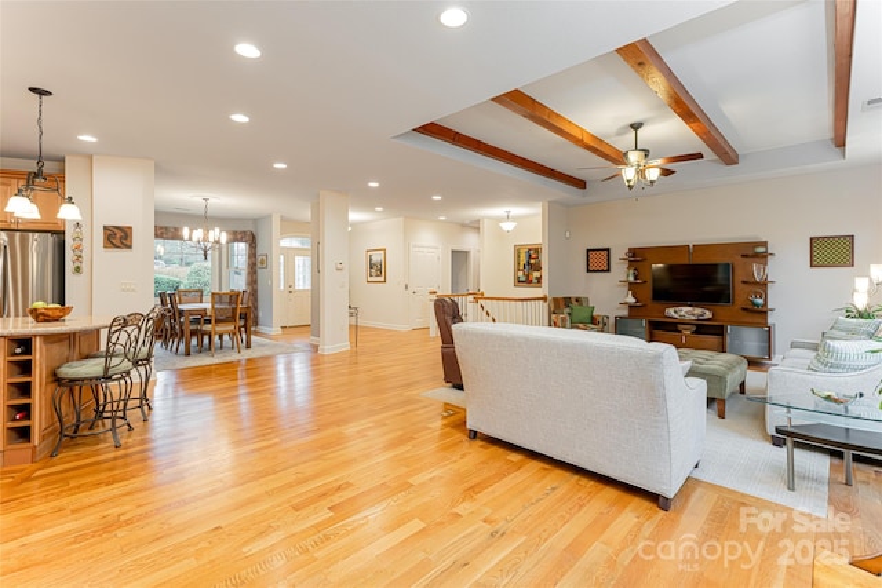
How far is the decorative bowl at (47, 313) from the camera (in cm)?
308.1
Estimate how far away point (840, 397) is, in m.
2.421
